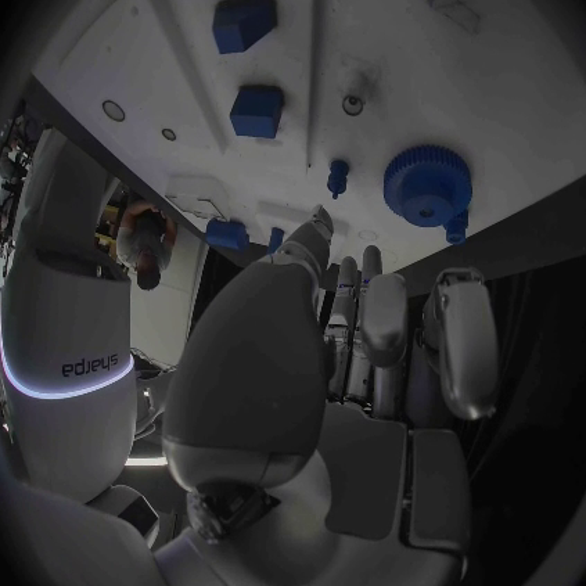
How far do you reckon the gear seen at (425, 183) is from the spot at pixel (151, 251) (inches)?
60.2 in

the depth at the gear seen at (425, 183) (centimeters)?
8.9 cm

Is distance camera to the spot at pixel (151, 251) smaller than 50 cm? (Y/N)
N

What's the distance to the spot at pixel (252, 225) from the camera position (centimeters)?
27.5 cm

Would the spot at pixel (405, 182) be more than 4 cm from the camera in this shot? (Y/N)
Y

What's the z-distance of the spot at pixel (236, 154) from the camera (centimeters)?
13.6 cm

